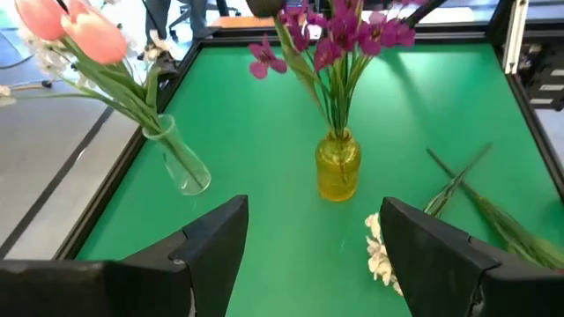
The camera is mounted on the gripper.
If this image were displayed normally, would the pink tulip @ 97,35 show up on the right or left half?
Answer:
left
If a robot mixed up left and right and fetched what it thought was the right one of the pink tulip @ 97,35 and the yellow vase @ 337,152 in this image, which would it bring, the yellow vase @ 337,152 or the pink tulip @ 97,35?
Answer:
the pink tulip
